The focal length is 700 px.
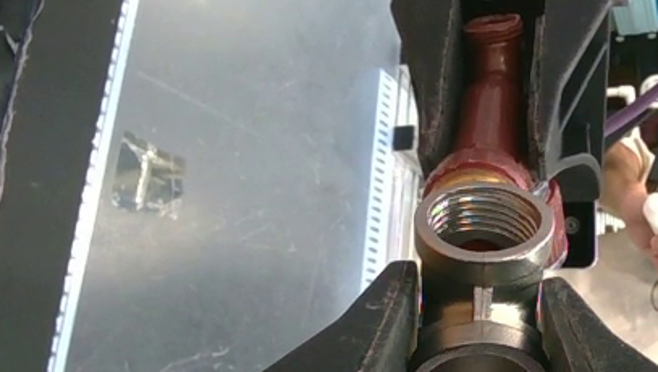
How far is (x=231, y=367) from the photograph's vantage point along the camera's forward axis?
546mm

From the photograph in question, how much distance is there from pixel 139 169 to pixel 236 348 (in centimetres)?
16.1

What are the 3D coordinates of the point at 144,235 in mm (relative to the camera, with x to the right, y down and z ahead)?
(-113, 31, 478)

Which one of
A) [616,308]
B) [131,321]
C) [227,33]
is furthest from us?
[616,308]

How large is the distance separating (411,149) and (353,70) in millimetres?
132

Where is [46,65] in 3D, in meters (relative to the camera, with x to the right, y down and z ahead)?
(-0.151, -0.066, 0.422)

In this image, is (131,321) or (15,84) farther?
(131,321)

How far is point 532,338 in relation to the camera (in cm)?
11.6

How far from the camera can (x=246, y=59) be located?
0.58 meters

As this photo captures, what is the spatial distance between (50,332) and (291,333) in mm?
236

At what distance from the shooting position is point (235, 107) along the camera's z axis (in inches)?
22.24

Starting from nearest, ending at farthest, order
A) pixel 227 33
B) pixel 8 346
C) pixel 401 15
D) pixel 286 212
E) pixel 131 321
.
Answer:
pixel 401 15 → pixel 8 346 → pixel 131 321 → pixel 227 33 → pixel 286 212

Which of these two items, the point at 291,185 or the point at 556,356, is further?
the point at 291,185

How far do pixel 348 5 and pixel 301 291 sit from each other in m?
0.30

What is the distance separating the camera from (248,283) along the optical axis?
0.57 metres

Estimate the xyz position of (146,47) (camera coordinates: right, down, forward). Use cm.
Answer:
(-11.4, -9.0, 48.8)

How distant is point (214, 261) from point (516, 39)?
35.7 centimetres

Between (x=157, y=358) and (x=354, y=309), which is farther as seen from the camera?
(x=157, y=358)

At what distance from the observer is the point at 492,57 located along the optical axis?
0.22m

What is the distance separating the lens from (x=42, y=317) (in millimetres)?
413

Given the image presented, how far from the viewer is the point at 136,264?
47.2cm

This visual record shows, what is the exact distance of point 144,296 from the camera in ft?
1.56
